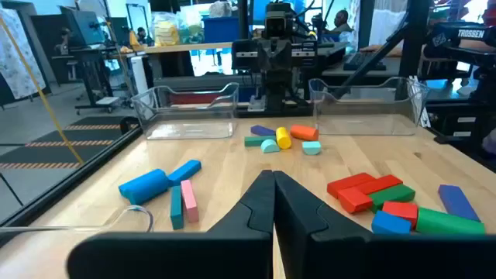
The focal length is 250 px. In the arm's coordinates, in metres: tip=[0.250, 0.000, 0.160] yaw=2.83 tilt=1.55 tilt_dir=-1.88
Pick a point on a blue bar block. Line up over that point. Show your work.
Blue bar block: pixel (191, 167)
Spot straight below the gripper: below the image
Offset right in the image ≈ -0.125 m
Offset up in the image ≈ 0.309 m
Image right, in the arm's axes = (cos(yaw), sin(yaw)) = (cos(2.83), sin(2.83)) = (-0.952, 0.307)
Image up, in the arm's axes = (-sin(yaw), cos(yaw)) = (-0.307, -0.952)
Move = offset right * image right + offset up * image up = -0.125 * (-0.952, 0.307) + 0.309 * (-0.307, -0.952) = (0.024, -0.333) m
New position = tip + move = (0.250, 0.000) + (0.024, -0.333) = (0.274, -0.333) m
Distance to move = sqrt(0.024^2 + (-0.333)^2) = 0.334 m
Lined up before the move (within 0.02 m)? 0.334 >= 0.02, so no
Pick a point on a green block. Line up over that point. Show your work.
Green block: pixel (400, 194)
Spot straight below the gripper: below the image
Offset right in the image ≈ 0.189 m
Offset up in the image ≈ 0.202 m
Image right, in the arm's axes = (cos(yaw), sin(yaw)) = (cos(2.83), sin(2.83)) = (-0.952, 0.307)
Image up, in the arm's axes = (-sin(yaw), cos(yaw)) = (-0.307, -0.952)
Move = offset right * image right + offset up * image up = 0.189 * (-0.952, 0.307) + 0.202 * (-0.307, -0.952) = (-0.242, -0.134) m
New position = tip + move = (0.250, 0.000) + (-0.242, -0.134) = (0.008, -0.134) m
Distance to move = sqrt((-0.242)^2 + (-0.134)^2) = 0.277 m
Lined up before the move (within 0.02 m)? 0.277 >= 0.02, so no
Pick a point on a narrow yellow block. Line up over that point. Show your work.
Narrow yellow block: pixel (283, 138)
Spot straight below the gripper: below the image
Offset right in the image ≈ 0.049 m
Offset up in the image ≈ 0.388 m
Image right, in the arm's axes = (cos(yaw), sin(yaw)) = (cos(2.83), sin(2.83)) = (-0.952, 0.307)
Image up, in the arm's axes = (-sin(yaw), cos(yaw)) = (-0.307, -0.952)
Move = offset right * image right + offset up * image up = 0.049 * (-0.952, 0.307) + 0.388 * (-0.307, -0.952) = (-0.166, -0.354) m
New position = tip + move = (0.250, 0.000) + (-0.166, -0.354) = (0.084, -0.354) m
Distance to move = sqrt((-0.166)^2 + (-0.354)^2) = 0.391 m
Lined up before the move (within 0.02 m)? 0.391 >= 0.02, so no
